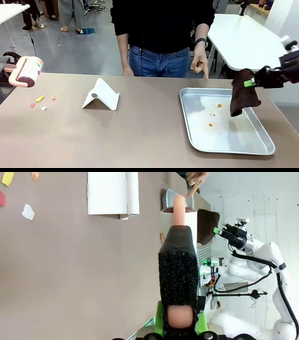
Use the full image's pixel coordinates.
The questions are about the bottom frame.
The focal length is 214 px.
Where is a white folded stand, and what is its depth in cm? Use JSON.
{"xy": [113, 192], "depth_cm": 45.2}
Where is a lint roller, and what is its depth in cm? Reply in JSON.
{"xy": [178, 270], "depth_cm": 9.2}
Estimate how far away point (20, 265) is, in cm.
27.8
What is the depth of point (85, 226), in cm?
43.1
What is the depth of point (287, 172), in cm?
333.7
